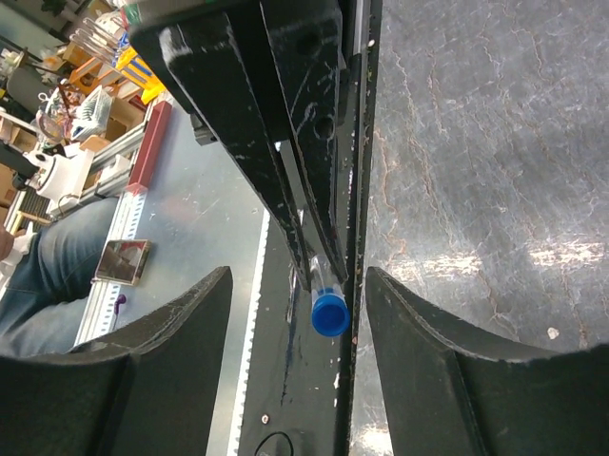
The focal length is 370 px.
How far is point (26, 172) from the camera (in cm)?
87.3
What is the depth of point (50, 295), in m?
0.900
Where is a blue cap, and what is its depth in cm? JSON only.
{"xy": [330, 317], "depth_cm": 12.8}
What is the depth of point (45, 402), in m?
0.046
